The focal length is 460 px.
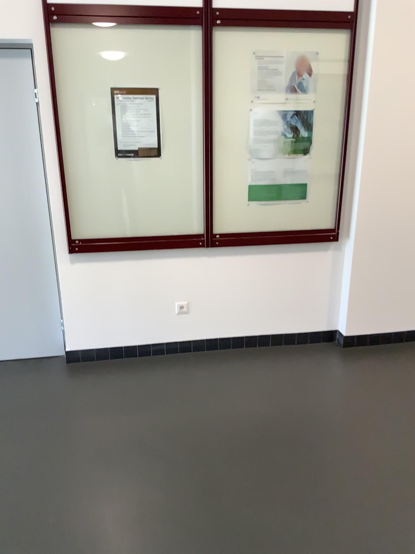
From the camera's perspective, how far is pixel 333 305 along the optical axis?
11.1 feet

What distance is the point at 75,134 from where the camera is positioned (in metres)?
2.76

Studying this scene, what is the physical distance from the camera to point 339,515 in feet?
6.34

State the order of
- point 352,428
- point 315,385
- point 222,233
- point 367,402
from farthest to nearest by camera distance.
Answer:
point 222,233
point 315,385
point 367,402
point 352,428

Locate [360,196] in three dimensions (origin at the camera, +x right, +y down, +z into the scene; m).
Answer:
(1.04, -0.50, 3.08)

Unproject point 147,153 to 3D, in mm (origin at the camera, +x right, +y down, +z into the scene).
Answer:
(-371, -729, 2854)

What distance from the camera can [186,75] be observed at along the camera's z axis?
276 centimetres

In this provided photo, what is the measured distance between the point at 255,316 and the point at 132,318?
0.88 meters

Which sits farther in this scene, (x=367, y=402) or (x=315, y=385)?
(x=315, y=385)

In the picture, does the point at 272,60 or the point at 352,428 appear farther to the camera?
the point at 272,60

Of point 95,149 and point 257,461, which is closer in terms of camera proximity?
point 257,461

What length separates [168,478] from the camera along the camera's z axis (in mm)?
2135

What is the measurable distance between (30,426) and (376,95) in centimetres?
285

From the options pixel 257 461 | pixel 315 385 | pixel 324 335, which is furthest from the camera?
pixel 324 335

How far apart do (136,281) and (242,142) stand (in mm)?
1149

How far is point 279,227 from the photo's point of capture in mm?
3133

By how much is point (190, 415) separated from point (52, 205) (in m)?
1.54

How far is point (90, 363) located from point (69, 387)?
12.1 inches

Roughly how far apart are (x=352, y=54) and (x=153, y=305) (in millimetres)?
2076

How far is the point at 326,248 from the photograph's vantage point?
129 inches

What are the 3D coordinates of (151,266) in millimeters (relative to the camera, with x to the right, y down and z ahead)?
(-374, -32, 3104)

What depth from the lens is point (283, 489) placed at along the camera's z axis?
207cm

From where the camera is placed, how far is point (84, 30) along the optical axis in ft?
8.53
